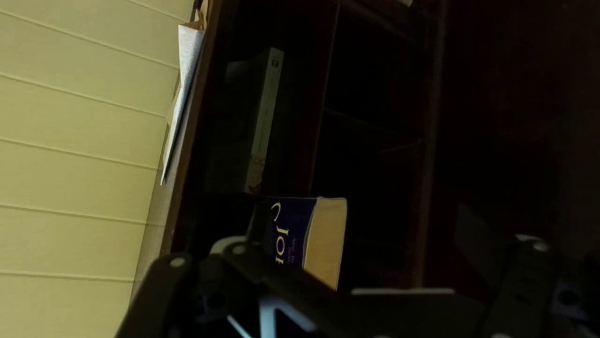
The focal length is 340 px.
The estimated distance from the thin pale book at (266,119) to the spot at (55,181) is 29.0 centimetres.
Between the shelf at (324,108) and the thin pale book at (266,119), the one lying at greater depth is the thin pale book.
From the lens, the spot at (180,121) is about 33.1 centimetres away.
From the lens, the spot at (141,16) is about 52.1 centimetres away.
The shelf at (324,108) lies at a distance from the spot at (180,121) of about 14.0 centimetres.
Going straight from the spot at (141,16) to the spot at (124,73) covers 9.5 centimetres.
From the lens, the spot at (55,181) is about 45.4 centimetres away.
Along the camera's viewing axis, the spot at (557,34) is 28.6 centimetres out.
